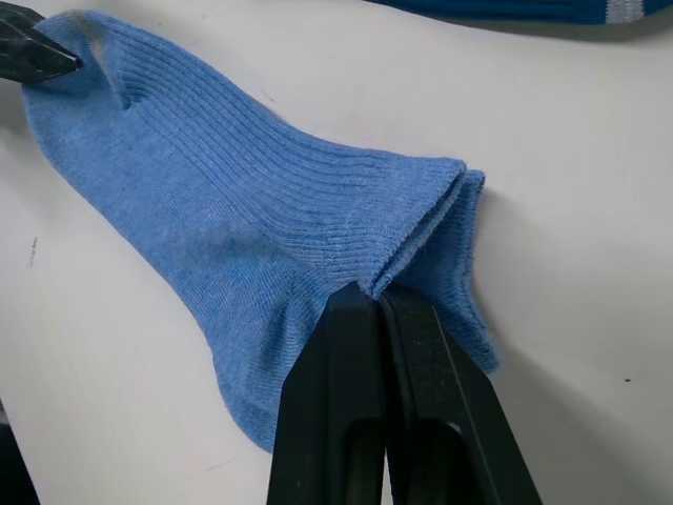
**Question:** What's the camera's distance to the spot at (x=147, y=459)?
**Answer:** about 0.137 m

**Question:** Find the depth of the spot at (x=157, y=113).
**Answer:** about 0.173 m

**Question:** Tell me the distance from the viewpoint to the spot at (x=286, y=142).
**Answer:** about 0.143 m

**Question:** what depth is the spot at (x=202, y=367) at
**Answer:** about 0.135 m

**Question:** In this picture, how far from the camera is the spot at (x=429, y=81)?
**Answer:** about 0.143 m

**Question:** For this image, determine the depth of the spot at (x=462, y=23).
**Answer:** about 0.149 m

**Question:** Can you tell how far the spot at (x=204, y=133) is from the camera?
**Answer:** about 0.158 m

